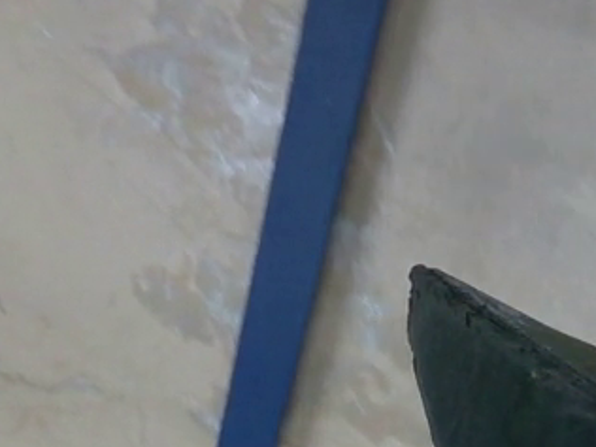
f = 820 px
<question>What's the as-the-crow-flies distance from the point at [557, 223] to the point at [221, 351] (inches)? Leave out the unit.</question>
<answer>5.1</answer>
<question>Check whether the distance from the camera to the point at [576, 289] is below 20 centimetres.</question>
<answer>no</answer>
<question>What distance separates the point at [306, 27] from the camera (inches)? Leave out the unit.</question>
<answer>8.6</answer>
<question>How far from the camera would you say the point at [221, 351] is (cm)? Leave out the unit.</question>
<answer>30.4</answer>
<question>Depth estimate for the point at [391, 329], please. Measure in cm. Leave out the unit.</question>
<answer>26.9</answer>
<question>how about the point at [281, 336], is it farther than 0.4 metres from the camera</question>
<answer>no</answer>
